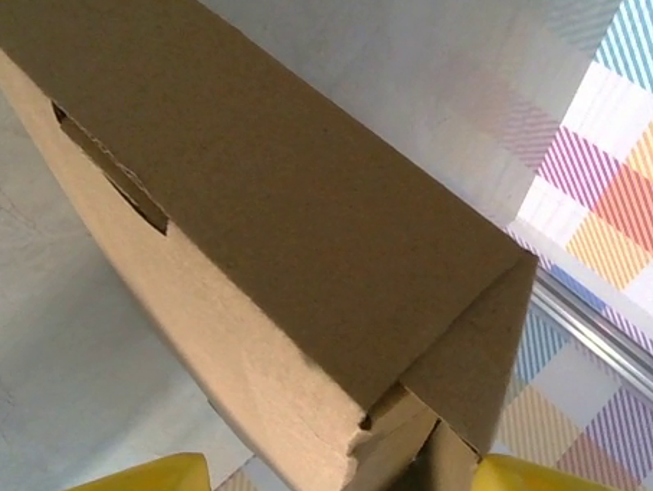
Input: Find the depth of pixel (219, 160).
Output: Around 111 millimetres.
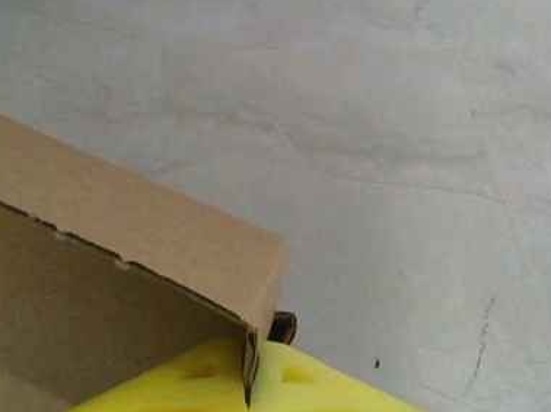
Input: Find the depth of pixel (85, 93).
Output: Around 269 millimetres.
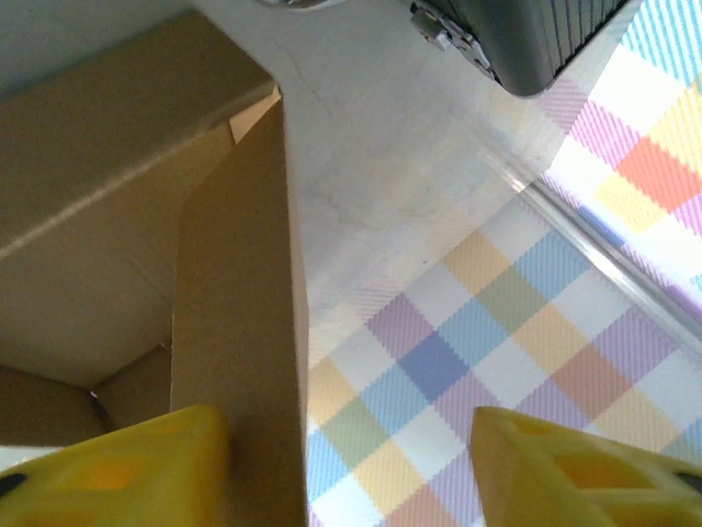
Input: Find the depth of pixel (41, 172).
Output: Around 111 millimetres.
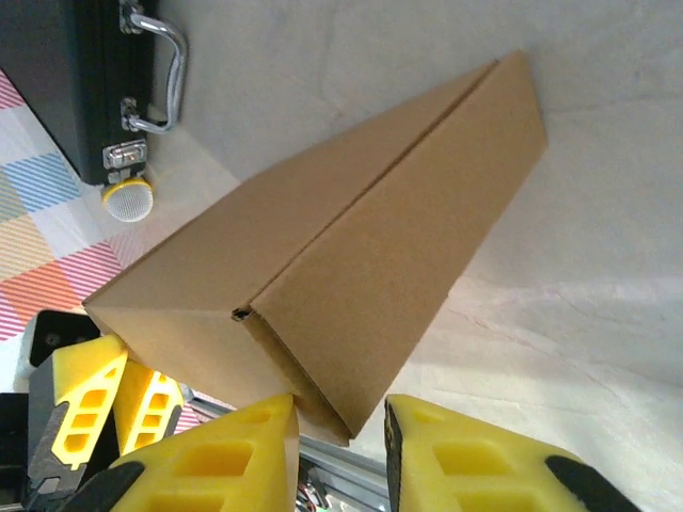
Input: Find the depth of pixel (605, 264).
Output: Around 171 millimetres.
